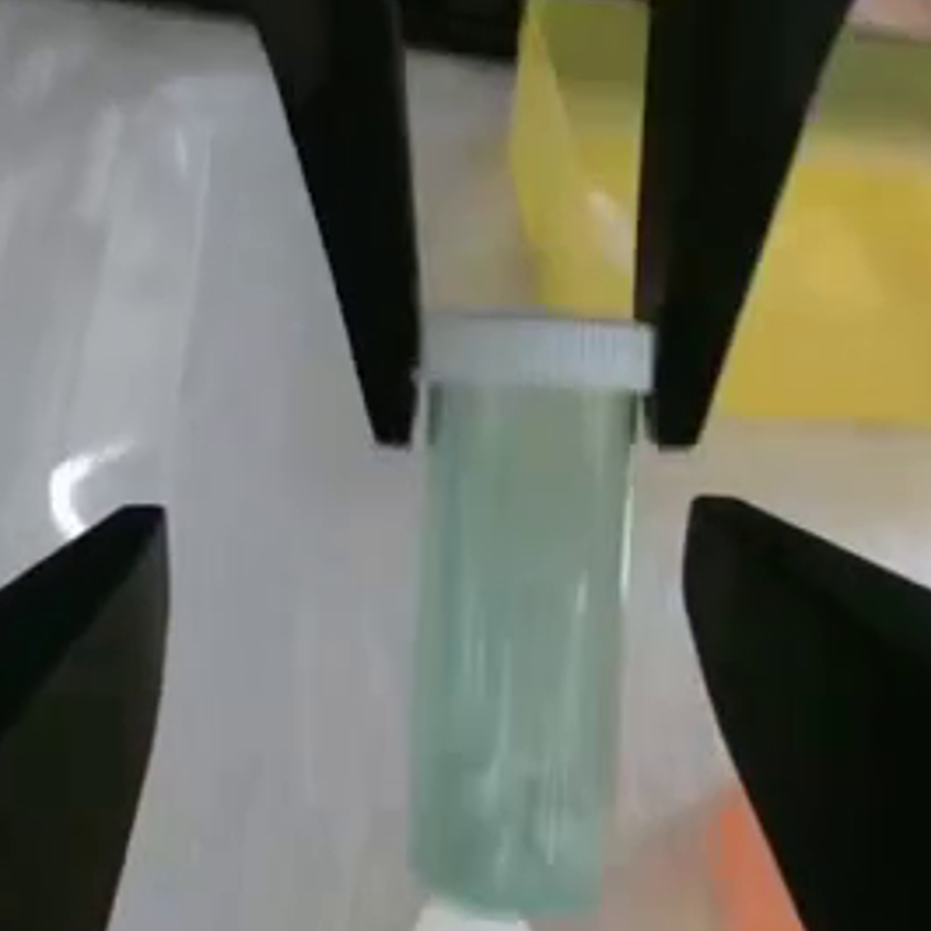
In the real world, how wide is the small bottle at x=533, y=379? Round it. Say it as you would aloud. two centimetres
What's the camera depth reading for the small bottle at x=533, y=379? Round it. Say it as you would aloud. twelve centimetres
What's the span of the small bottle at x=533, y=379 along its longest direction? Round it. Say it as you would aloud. six centimetres
